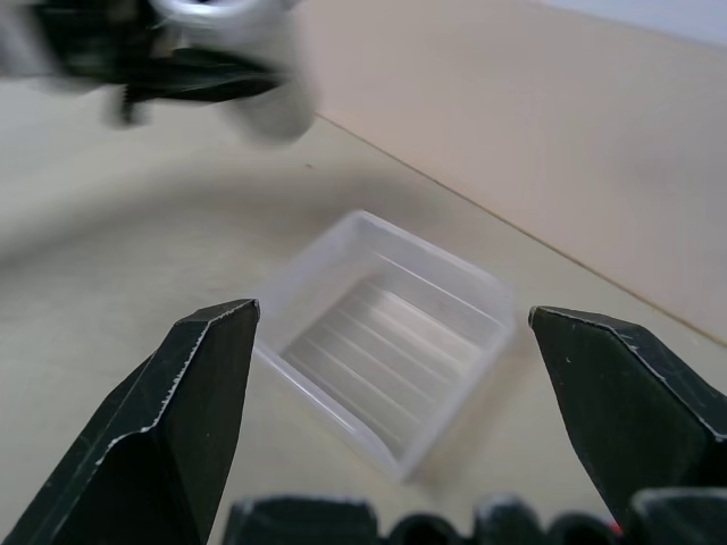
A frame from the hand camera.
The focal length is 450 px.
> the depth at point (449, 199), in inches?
Close to 14.0in.
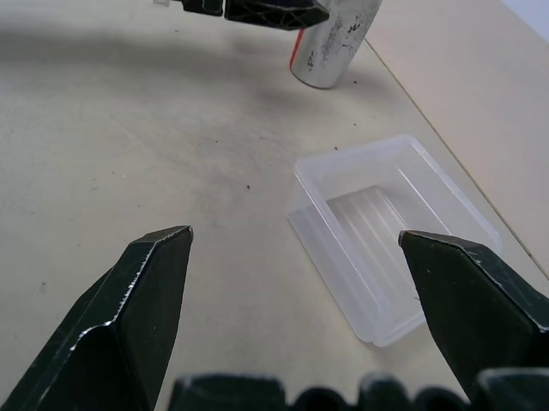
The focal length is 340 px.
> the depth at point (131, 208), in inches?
Close to 8.2in.
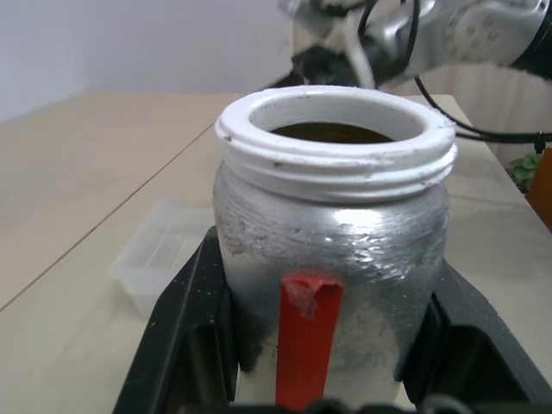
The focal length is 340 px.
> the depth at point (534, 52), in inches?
Close to 10.5in.
